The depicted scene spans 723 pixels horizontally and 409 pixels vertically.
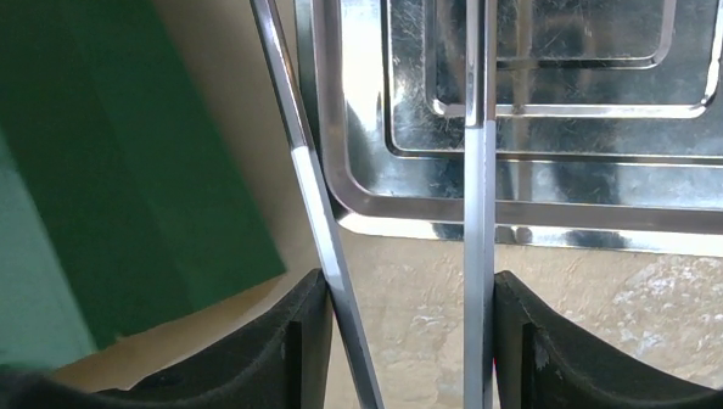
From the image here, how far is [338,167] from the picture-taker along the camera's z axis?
0.28 meters

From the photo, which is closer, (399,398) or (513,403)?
(513,403)

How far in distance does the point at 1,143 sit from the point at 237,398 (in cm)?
15.3

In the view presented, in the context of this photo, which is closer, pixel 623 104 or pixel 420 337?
pixel 623 104

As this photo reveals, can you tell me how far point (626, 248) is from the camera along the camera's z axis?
0.791 ft

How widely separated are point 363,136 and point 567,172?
0.10 meters

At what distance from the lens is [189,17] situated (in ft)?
0.97

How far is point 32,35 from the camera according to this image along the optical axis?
0.674 ft

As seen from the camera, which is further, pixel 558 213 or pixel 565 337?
pixel 558 213

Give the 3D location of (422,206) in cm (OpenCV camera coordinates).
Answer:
(3.3, 0.1, 27.5)

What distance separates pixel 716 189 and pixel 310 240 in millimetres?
210

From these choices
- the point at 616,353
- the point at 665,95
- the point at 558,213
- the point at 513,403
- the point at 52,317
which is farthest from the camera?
the point at 558,213

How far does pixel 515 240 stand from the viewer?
257 mm

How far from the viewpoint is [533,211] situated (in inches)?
10.12

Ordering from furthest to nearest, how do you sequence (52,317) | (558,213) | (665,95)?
(558,213) > (665,95) > (52,317)

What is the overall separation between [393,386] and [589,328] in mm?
121

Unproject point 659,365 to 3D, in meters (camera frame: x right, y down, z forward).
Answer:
(0.156, 0.085, 0.257)

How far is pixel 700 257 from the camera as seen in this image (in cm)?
23.8

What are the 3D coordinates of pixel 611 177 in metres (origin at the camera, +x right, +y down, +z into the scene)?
(0.120, -0.013, 0.242)

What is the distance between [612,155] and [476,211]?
146 millimetres

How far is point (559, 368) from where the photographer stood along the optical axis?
76mm

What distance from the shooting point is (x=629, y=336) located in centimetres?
25.8

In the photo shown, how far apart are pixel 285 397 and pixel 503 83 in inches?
7.89
